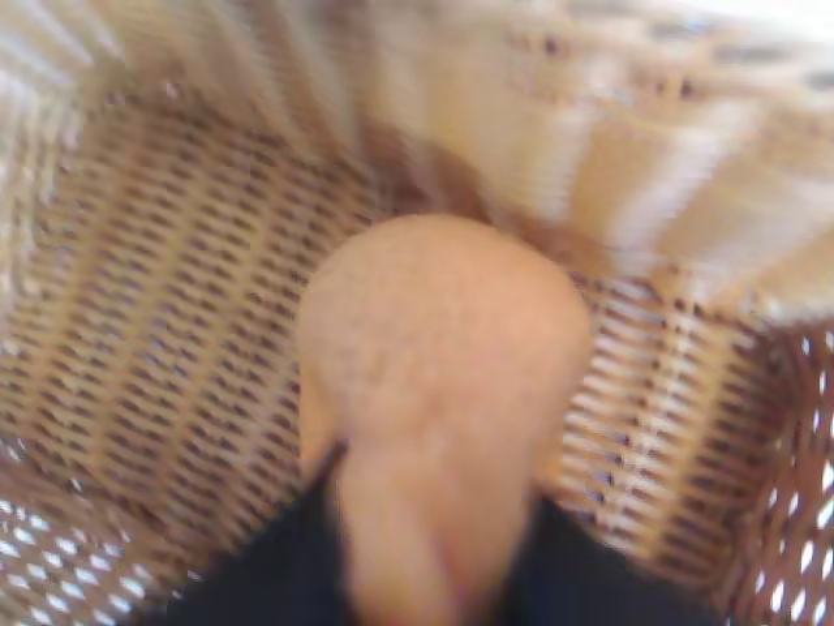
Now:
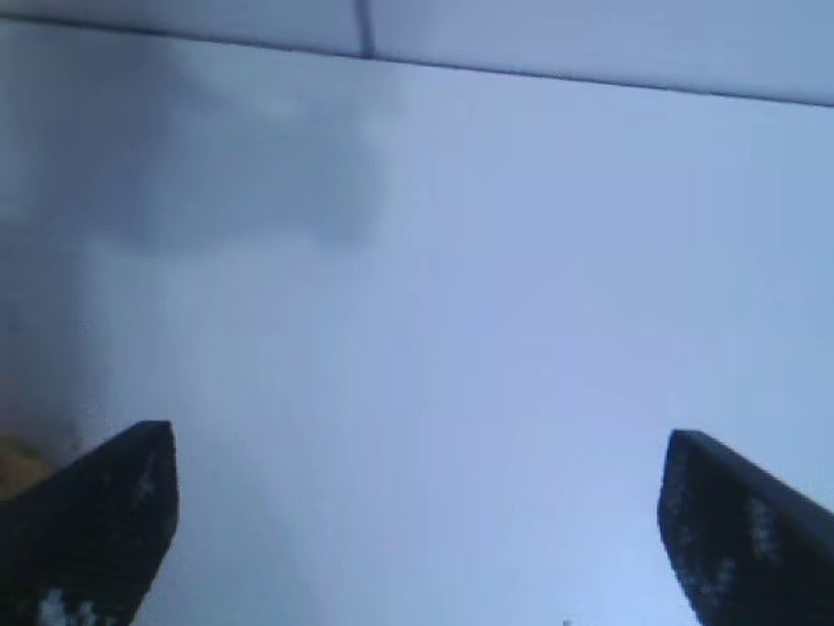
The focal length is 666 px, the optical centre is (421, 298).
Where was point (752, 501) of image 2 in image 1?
on the gripper
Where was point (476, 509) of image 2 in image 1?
out of view
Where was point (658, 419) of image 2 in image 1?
out of view
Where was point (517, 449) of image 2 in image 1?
out of view
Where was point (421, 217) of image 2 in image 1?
out of view
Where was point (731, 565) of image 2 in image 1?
on the gripper
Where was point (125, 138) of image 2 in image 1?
out of view
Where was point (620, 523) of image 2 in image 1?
out of view
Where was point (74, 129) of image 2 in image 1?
out of view
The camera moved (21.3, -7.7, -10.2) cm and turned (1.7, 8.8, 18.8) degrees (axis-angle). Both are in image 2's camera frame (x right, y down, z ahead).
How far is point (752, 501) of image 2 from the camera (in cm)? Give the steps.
In image 1: it moves with the camera, so can't triangulate
Estimated depth ~ 9.4 cm
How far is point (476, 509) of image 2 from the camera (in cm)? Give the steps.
In image 1: out of view, so can't triangulate
Estimated depth ~ 29.4 cm
